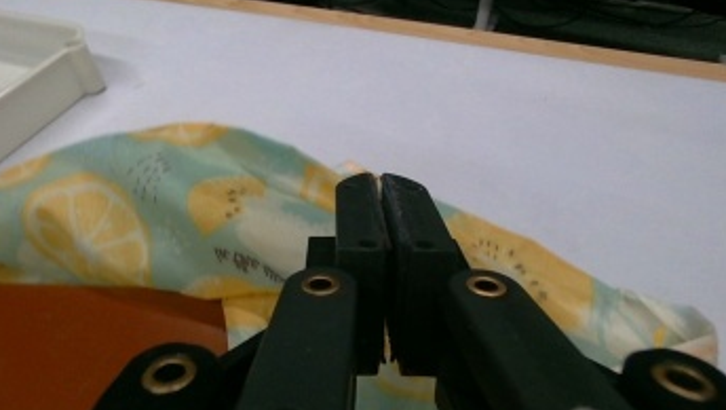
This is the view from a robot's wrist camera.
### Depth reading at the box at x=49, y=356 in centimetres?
Depth: 13.6 centimeters.

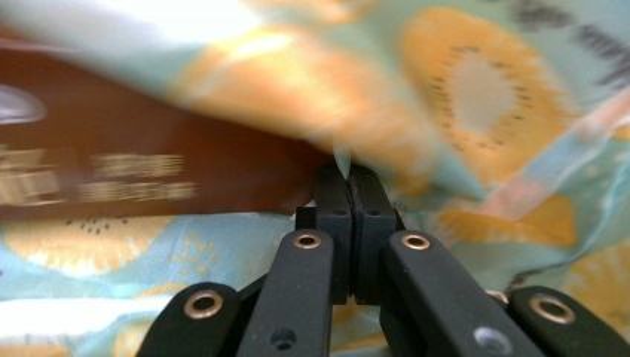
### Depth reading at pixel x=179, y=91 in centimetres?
Depth: 10.0 centimeters.

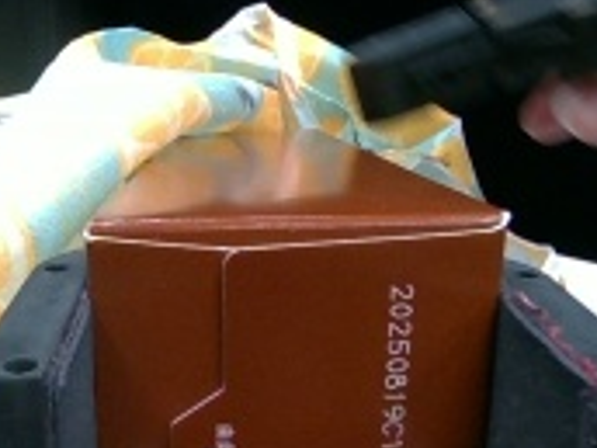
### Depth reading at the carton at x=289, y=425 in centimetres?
Depth: 9.3 centimeters.

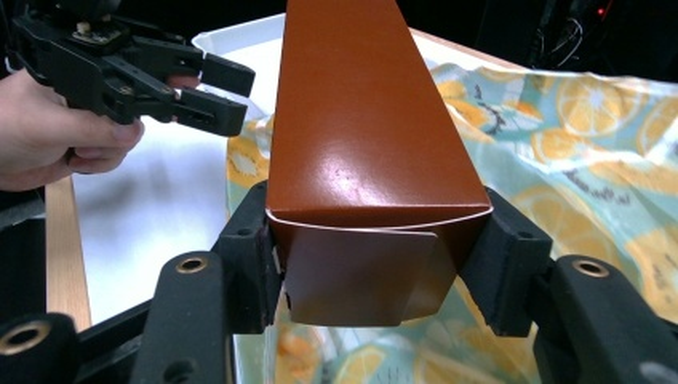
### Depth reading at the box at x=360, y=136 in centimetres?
Depth: 9.6 centimeters.

